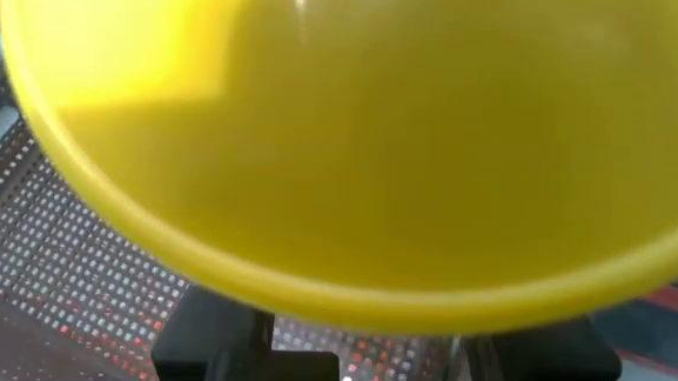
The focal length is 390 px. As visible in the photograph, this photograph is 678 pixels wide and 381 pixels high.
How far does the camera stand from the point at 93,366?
0.34 m

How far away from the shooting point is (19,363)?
12.43 inches

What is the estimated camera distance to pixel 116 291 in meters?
0.38

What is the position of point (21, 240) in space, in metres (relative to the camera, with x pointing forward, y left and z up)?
(0.390, 0.332, -0.052)

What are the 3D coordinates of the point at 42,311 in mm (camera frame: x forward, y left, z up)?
(366, 291, -118)

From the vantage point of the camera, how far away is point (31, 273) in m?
0.38

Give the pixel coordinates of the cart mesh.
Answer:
(61,281)

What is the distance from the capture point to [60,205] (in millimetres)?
402

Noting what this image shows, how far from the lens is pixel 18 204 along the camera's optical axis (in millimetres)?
401

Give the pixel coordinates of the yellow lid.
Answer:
(355, 139)

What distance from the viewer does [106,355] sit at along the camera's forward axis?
35.2 cm

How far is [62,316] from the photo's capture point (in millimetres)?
365
